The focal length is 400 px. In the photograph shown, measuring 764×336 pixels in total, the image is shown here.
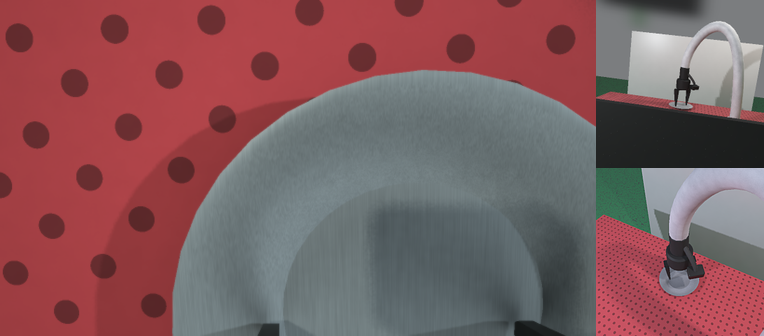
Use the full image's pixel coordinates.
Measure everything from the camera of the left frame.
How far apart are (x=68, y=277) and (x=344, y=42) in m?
0.119

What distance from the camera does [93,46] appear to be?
0.403ft

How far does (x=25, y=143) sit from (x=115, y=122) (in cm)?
3.1

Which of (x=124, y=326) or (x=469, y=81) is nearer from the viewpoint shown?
(x=469, y=81)

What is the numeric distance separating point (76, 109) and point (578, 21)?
0.157 metres

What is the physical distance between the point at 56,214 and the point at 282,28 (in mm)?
95

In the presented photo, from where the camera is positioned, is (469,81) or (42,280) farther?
(42,280)

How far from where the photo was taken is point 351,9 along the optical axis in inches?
4.72

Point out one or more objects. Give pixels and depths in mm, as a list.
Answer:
- plate (401, 216): 124 mm

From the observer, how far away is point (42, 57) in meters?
0.123

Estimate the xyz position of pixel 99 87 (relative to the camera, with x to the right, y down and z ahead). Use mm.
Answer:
(-62, -25, 124)

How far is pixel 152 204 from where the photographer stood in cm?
12.9

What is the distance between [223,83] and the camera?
12.4 cm

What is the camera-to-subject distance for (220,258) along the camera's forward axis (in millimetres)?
118

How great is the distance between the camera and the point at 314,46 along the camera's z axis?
122mm

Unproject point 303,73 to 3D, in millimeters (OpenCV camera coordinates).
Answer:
(2, -29, 123)

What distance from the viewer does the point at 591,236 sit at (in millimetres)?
117
